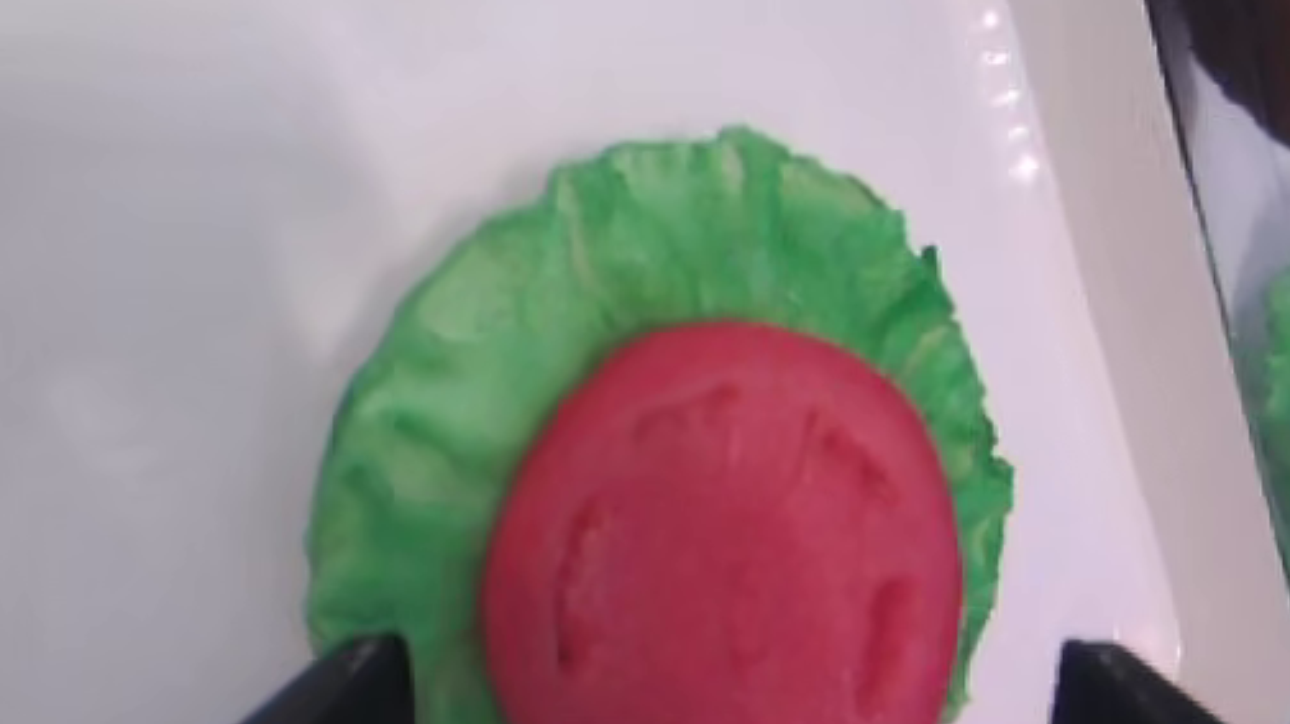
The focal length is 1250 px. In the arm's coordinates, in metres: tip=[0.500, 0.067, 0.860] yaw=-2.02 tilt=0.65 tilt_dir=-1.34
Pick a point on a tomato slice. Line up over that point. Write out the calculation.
Tomato slice: at (725, 569)
Going straight down, the gripper lands at: (545, 622)
Gap right in the picture ≈ 0.023 m
Gap up in the picture ≈ 0.005 m
Picture right, in the arm's axes = (cos(yaw), sin(yaw)) = (cos(-2.02), sin(-2.02)) = (-0.434, -0.901)
Picture up, in the arm's axes = (-sin(yaw), cos(yaw)) = (0.901, -0.434)
Move = gap right × picture right + gap up × picture up = 0.023 × (-0.434, -0.901) + 0.005 × (0.901, -0.434) = (-0.005, -0.023) m
Target = tip + move = (0.500, 0.067) + (-0.005, -0.023) = (0.495, 0.044) m
Length of the move = √((-0.005)² + (-0.023)²) = 0.024 m
Lined up before the move (within 0.02 m)? 0.024 ≥ 0.02, so no
